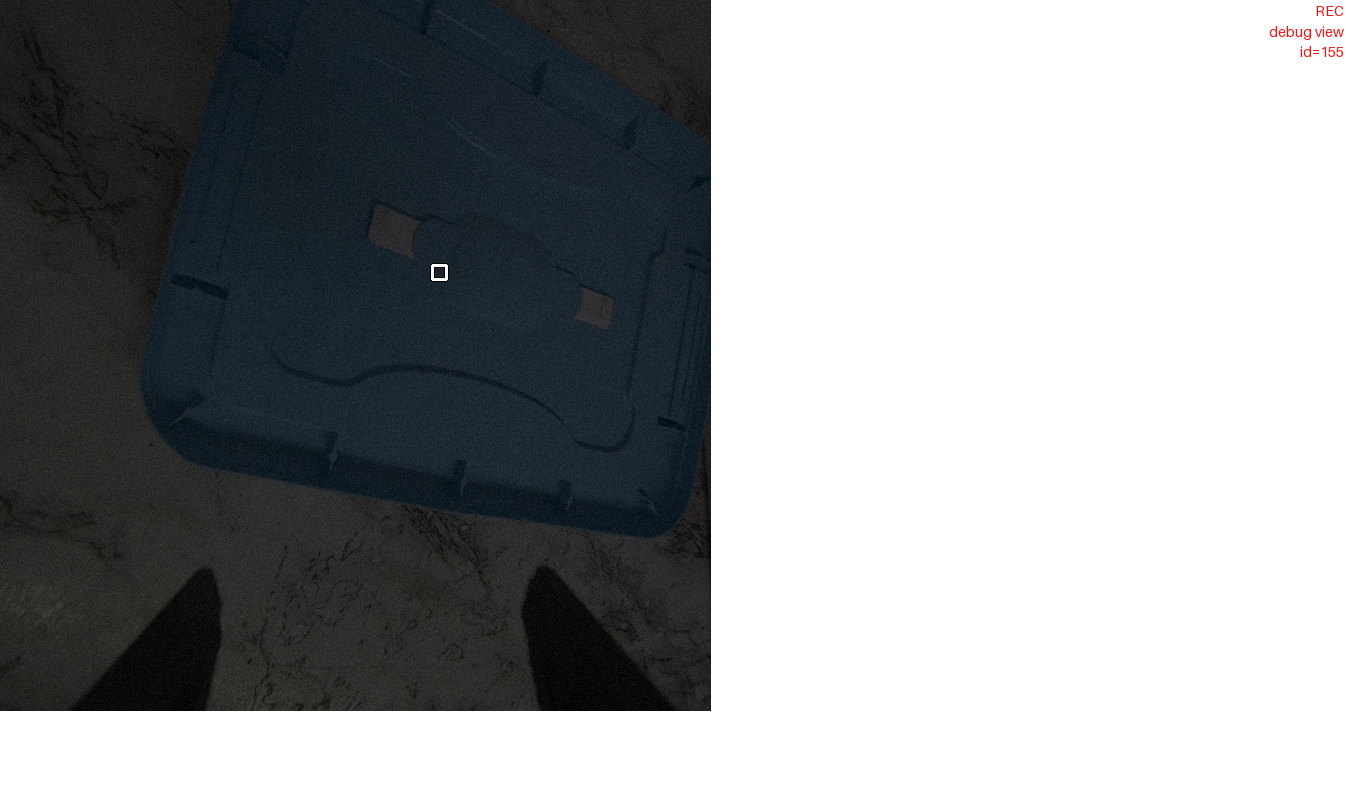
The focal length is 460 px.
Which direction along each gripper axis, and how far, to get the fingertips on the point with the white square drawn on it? I can touch the point with the white square drawn on it with my fingertips by moving 4.0 cm right, 0.7 cm up and 17.0 cm forward.
